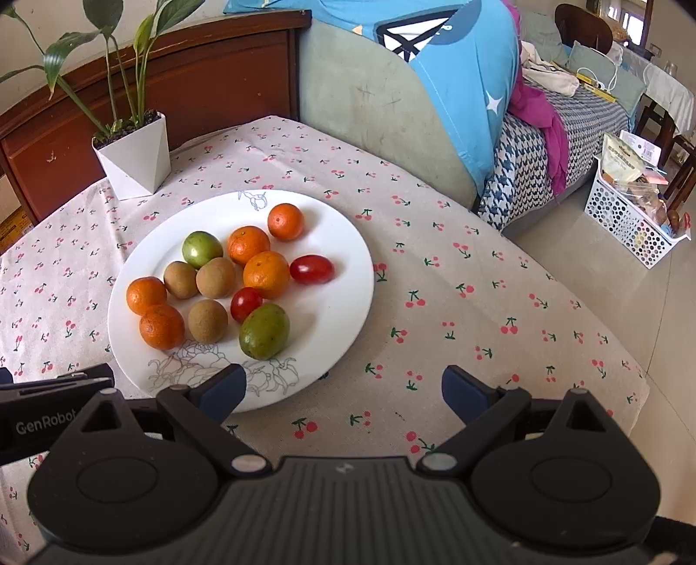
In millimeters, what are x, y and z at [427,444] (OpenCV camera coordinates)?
(49, 89, 169)

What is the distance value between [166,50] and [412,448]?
0.472 metres

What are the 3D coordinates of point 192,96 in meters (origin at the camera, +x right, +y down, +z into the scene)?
(-0.207, -0.270, 0.353)

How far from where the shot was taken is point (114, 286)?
215mm

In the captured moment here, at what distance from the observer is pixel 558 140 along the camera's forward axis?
465mm

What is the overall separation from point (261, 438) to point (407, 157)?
1.137 feet

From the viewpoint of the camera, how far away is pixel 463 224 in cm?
28.1

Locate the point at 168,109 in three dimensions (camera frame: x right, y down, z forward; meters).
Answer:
(-0.236, -0.247, 0.342)

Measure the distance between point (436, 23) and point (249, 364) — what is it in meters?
0.352

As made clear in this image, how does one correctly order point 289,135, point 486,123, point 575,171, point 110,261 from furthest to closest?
point 575,171 → point 289,135 → point 486,123 → point 110,261

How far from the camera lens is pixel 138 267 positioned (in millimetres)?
232

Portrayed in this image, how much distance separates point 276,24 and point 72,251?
39.5 centimetres

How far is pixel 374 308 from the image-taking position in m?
0.226

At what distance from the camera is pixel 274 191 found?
0.284 metres

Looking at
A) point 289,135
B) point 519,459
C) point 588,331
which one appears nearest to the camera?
point 519,459

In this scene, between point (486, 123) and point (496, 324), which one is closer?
point (496, 324)

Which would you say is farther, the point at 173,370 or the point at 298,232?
the point at 298,232

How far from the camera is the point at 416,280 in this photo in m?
0.242

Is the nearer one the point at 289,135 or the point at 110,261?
the point at 110,261

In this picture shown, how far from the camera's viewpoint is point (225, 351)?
0.197 metres

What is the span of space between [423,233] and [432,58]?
7.58 inches

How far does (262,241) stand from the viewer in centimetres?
22.9

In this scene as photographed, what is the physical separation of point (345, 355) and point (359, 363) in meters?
0.010
